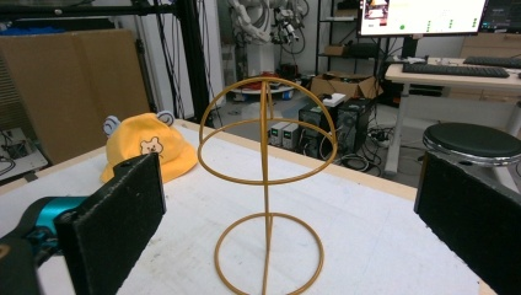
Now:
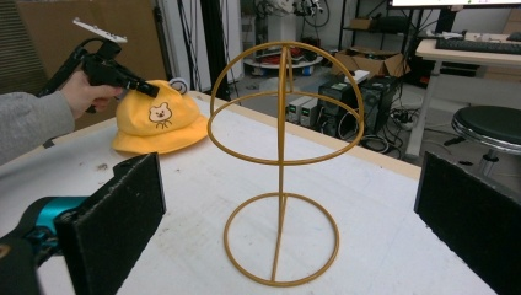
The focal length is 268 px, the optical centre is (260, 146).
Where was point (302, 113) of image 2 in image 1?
[284, 136]
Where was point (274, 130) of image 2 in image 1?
[258, 154]
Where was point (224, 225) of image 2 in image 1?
[214, 247]
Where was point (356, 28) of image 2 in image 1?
[331, 55]
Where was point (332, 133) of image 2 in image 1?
[314, 154]
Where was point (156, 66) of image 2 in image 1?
[138, 96]
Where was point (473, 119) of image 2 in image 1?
[441, 136]
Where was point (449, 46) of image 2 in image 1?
[414, 69]
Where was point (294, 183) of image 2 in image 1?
[279, 203]
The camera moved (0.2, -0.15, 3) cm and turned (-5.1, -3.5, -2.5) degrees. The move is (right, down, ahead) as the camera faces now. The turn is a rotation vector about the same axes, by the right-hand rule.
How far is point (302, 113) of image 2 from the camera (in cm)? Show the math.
Match in image 1: (284, 136)
Lens distortion: small
Corrected for the turn = (284, 136) rotated by (5.1, 3.5, 2.5) degrees = (302, 113)
Parallax in x = 302 - 302 = 0 px, too small to triangulate
Depth by eye: about 176.6 cm
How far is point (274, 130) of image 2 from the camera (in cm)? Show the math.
Match in image 1: (258, 154)
Lens distortion: small
Corrected for the turn = (258, 154) rotated by (5.1, 3.5, 2.5) degrees = (275, 130)
Parallax in x = 275 - 274 = 1 px, too small to triangulate
Depth by eye: about 63.1 cm
